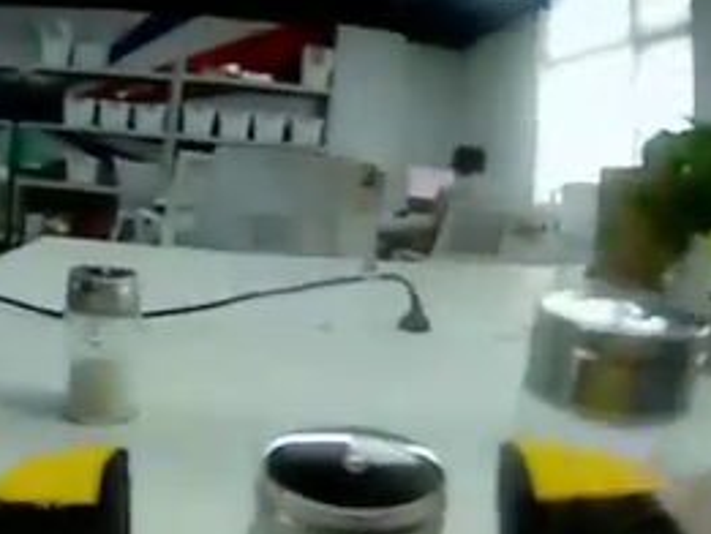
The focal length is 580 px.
The camera sees pixel (213,91) at a depth of 5.0 meters.
The camera sees pixel (194,123) at a depth of 5.0 meters.
The camera sees pixel (374,197) at a depth of 3.3 meters.
The camera sees pixel (622,202) at a depth of 1.1 meters.
The camera sees pixel (298,123) at a depth of 5.2 meters.
